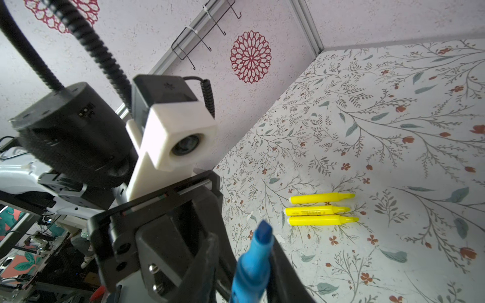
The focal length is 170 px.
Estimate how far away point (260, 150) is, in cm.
56.6
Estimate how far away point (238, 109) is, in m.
0.73
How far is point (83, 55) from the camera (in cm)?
51.1
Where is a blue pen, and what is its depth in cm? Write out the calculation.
Position in the image: (253, 269)
Opposite edges: (238, 259), (270, 267)
Span in pixels = √((270 - 238)² + (267 - 259)²) = 33 px
Physical span ≈ 1.4 cm
Distance from the camera = focal length · physical span / span in pixels = 170 · 1.4 / 33 = 7.2 cm
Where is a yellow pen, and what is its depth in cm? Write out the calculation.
Position in the image: (327, 209)
Opposite edges: (285, 212), (350, 209)
Span in pixels = √((350 - 285)² + (212 - 209)²) = 65 px
Physical span ≈ 11.8 cm
Distance from the camera = focal length · physical span / span in pixels = 170 · 11.8 / 65 = 30.9 cm
